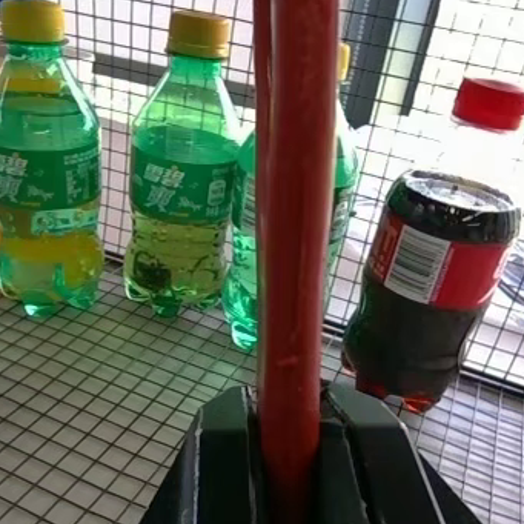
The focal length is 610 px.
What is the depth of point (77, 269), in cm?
34.6
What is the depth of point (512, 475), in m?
0.298
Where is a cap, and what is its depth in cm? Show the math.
Location: (489, 103)
Opposite edges: (486, 126), (497, 80)
Size in pixels = √((497 − 486)² + (126 − 80)²) = 47 px
True size ≈ 2.0 cm
Distance from the camera = focal length × true size / size in pixels = 610 × 2.0 / 47 = 26.0 cm
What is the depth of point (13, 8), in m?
0.296
